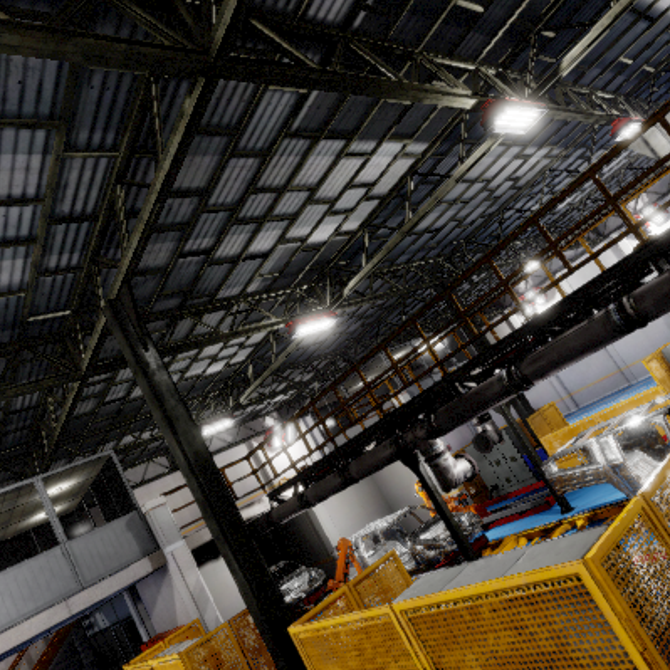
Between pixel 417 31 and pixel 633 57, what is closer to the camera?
pixel 417 31

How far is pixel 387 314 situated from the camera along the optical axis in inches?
1023

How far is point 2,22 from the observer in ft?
15.4

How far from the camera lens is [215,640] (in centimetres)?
919

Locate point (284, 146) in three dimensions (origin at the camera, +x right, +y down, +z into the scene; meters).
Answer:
(-0.96, -3.43, 10.15)

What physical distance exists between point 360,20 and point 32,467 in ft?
51.5

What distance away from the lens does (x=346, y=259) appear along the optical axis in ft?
55.0

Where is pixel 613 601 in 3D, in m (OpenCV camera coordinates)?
(1.73, 1.67, 3.32)

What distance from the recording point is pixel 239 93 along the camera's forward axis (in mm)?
8368

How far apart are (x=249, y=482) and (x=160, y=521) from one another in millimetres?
15676

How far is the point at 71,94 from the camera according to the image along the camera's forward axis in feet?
22.1

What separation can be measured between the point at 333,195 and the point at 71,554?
10589 millimetres

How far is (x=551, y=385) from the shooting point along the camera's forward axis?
36448mm

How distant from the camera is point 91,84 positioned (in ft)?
22.5

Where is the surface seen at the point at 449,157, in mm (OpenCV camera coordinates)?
(2877, -4503, 14304)

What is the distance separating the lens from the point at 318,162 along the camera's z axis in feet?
36.7

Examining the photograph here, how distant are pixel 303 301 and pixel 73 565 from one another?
9.88m

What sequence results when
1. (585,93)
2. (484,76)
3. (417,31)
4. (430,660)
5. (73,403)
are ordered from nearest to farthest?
(430,660) < (417,31) < (484,76) < (73,403) < (585,93)

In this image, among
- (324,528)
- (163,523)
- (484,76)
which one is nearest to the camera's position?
(484,76)

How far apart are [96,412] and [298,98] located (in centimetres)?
1212

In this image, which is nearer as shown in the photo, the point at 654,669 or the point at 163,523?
the point at 654,669

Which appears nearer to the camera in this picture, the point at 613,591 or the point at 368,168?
the point at 613,591

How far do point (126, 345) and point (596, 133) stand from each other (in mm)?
16841
